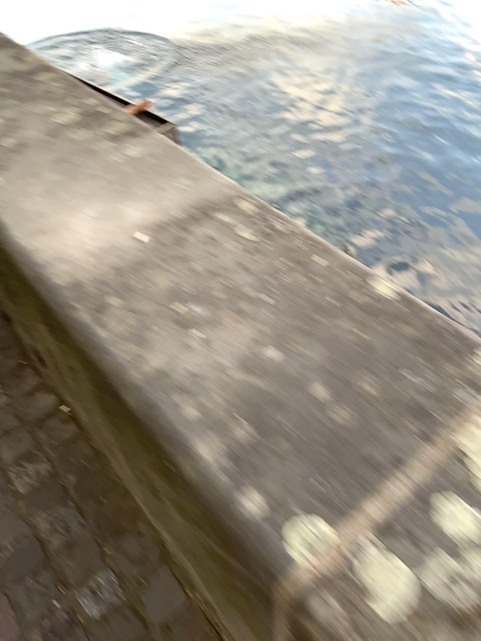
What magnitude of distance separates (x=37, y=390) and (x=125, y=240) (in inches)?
33.8

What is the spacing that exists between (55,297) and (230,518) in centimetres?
47

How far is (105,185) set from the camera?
3.60ft

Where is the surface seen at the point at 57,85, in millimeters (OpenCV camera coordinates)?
(-512, -650, 1493)

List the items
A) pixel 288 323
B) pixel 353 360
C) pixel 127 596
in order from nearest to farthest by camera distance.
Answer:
pixel 353 360 < pixel 288 323 < pixel 127 596

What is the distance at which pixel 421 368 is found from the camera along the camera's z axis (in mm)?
721

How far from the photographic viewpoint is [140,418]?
0.73 m

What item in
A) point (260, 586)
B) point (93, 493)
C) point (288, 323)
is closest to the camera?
point (260, 586)

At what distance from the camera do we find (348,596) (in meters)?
0.53

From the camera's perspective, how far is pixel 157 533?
49.5 inches

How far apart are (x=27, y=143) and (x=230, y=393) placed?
0.89 metres

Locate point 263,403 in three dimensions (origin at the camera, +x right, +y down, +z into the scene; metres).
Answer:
(0.03, 0.11, 0.69)

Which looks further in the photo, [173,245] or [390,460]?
[173,245]

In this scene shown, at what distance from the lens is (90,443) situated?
1467 mm

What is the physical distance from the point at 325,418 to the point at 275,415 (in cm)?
6

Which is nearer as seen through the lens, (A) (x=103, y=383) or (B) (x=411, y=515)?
(B) (x=411, y=515)

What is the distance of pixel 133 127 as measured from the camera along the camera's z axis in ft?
4.16

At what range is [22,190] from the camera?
1106mm

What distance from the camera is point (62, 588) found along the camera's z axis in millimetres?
1211

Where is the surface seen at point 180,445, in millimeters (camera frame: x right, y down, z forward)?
(-75, 157, 663)

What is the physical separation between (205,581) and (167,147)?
891mm

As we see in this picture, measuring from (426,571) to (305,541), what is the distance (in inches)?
4.8

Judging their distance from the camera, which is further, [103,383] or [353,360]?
[103,383]
